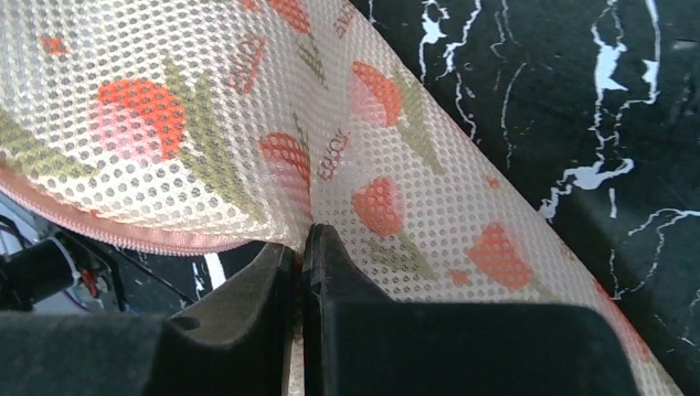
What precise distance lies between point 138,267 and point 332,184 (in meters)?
0.372

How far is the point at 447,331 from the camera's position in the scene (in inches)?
1.32

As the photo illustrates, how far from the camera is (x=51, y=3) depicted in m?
0.122

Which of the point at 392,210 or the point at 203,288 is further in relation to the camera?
the point at 203,288

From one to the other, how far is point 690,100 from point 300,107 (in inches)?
4.67

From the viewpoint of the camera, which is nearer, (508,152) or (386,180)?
(386,180)

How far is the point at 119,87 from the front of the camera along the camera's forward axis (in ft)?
0.395

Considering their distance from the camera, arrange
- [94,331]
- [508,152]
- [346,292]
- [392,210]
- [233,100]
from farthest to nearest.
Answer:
[508,152]
[392,210]
[233,100]
[346,292]
[94,331]

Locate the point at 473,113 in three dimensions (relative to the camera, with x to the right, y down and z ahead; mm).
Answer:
(49, -34, 192)

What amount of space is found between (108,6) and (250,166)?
5.9 centimetres

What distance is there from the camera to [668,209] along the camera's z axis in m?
0.163

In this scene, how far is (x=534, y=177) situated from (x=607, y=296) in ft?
0.168

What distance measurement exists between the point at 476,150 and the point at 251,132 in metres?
0.095

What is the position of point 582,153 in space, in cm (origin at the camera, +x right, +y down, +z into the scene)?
(8.3, -1.6, 17.3)

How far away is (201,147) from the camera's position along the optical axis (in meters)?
0.122

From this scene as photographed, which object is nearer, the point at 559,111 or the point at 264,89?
the point at 264,89

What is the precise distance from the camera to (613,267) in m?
0.182

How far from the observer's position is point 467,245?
6.45 inches

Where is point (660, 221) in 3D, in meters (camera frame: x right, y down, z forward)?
(0.105, 0.008, 0.166)

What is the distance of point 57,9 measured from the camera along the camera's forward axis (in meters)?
0.122

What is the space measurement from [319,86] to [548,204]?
101mm

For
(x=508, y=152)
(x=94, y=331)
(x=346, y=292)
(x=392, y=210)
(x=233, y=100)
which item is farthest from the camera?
(x=508, y=152)

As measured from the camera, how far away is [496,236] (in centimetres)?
16.6
